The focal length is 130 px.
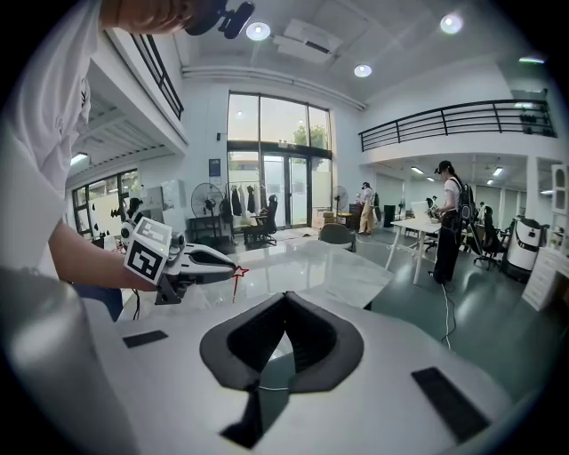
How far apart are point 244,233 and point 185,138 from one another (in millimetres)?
2592

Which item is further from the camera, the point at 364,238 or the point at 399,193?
the point at 399,193

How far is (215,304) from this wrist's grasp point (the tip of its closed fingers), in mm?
450

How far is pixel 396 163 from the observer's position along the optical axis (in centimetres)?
353.7

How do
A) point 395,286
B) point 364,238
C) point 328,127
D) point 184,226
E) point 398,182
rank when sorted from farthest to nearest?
1. point 398,182
2. point 328,127
3. point 364,238
4. point 184,226
5. point 395,286

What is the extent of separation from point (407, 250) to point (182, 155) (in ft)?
18.114

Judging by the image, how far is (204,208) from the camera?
2.980 m

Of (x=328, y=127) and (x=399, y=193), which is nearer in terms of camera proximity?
(x=328, y=127)

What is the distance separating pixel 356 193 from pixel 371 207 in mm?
1331

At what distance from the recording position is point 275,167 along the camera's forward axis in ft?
12.105

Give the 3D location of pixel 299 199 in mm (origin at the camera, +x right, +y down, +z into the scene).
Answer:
(432, -877, 4170)

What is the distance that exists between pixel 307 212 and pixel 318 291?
3.985m

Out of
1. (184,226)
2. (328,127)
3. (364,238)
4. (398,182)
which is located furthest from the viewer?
(398,182)

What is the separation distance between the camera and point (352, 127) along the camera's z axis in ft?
13.096

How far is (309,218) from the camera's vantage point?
4.368m

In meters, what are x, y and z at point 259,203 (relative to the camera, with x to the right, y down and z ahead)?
(-0.676, -0.623, 3.385)

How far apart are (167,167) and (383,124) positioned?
6353 millimetres

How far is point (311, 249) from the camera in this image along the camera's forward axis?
2.888 ft

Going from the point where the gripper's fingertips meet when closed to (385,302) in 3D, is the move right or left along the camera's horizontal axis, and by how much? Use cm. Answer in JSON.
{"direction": "right", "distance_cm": 120.4}

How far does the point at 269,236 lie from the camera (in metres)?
3.230

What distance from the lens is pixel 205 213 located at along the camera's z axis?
3010 millimetres

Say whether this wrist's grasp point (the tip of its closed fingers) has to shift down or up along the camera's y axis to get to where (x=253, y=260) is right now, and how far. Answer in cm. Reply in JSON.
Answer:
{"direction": "down", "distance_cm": 13.8}

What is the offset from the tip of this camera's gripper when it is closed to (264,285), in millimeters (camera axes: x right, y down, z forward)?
(-79, 187, 416)

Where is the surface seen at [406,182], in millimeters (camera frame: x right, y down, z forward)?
(5582, -2060, 4774)

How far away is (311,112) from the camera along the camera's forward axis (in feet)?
12.124

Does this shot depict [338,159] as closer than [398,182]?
Yes

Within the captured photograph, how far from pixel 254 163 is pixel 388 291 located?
397.1cm
